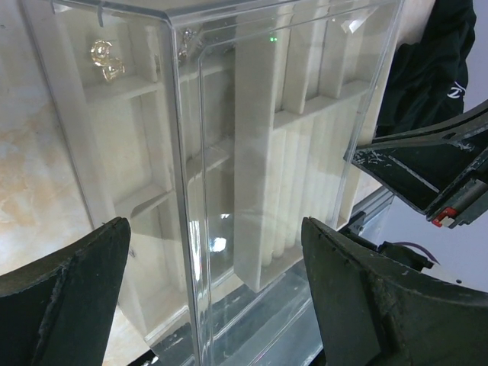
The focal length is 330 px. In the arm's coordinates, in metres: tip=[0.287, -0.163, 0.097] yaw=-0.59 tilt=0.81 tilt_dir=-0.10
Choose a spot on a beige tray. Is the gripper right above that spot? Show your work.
Beige tray: pixel (137, 145)
Where the gripper would land: (118, 161)
Gap right in the picture ≈ 0.015 m
Gap up in the picture ≈ 0.006 m
Picture right, in the arm's axes = (cos(yaw), sin(yaw)) = (cos(-0.59), sin(-0.59)) = (0.831, -0.556)
Picture up, in the arm's axes = (-sin(yaw), cos(yaw)) = (0.556, 0.831)
Move = gap right × picture right + gap up × picture up = 0.015 × (0.831, -0.556) + 0.006 × (0.556, 0.831) = (0.016, -0.003) m
Target = tip + move = (0.287, -0.163) + (0.016, -0.003) = (0.303, -0.166) m
Length of the move = √(0.016² + (-0.003)²) = 0.016 m
Lined up (within 0.02 m)? 0.016 < 0.02, so yes
